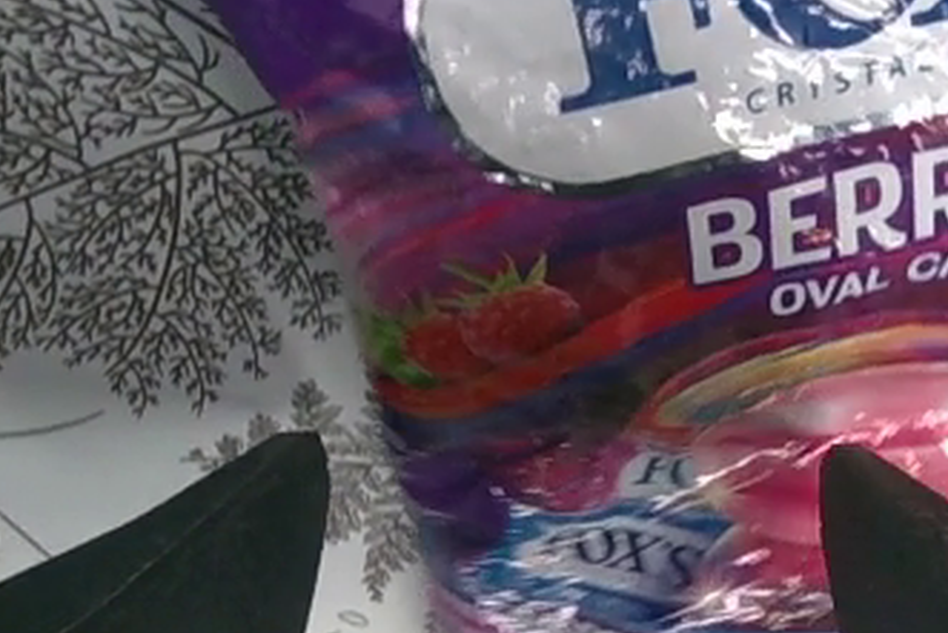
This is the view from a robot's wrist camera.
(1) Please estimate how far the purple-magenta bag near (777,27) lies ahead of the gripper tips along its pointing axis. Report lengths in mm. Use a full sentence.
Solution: For the fingertips to be even with the purple-magenta bag near (777,27), the arm must advance 12 millimeters.
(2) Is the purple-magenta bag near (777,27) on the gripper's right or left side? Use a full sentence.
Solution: To reach the purple-magenta bag near (777,27), the hand has to go right.
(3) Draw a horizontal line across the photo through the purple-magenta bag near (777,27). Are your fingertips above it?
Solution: No.
